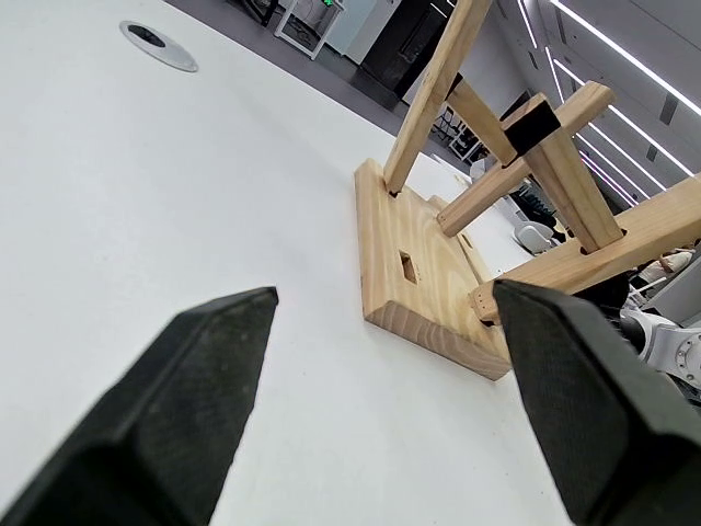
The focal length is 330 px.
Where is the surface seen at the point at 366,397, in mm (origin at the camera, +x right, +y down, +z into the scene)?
(-2, 65, 183)

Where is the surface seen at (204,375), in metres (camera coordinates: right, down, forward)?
(-0.031, 0.018, 0.062)

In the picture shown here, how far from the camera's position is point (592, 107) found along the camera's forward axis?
11.17 inches

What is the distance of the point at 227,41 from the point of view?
0.412 m

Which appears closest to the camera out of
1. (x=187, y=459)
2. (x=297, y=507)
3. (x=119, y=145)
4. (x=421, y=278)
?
(x=187, y=459)

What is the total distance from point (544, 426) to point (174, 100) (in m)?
0.318

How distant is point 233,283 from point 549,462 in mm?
159

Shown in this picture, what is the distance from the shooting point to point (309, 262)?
0.234 m

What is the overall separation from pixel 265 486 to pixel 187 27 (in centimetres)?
45.8

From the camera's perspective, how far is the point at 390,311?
22.5cm

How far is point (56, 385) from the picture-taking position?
0.338 ft

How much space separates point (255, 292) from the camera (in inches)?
3.45

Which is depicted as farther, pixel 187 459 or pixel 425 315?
pixel 425 315

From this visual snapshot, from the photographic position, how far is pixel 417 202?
39.8 cm

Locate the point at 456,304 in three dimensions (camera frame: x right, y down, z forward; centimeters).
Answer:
(7.0, 1.9, 27.1)

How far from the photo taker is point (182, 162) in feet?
0.710

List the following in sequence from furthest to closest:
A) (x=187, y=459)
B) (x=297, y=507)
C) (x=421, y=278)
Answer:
(x=421, y=278)
(x=297, y=507)
(x=187, y=459)

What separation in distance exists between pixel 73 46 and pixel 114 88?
42 millimetres

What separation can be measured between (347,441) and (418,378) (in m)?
0.081

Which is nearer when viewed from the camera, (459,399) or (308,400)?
(308,400)

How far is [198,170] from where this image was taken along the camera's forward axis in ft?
0.728

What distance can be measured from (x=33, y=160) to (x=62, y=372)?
0.352 feet

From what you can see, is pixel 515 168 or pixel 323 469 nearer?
pixel 323 469
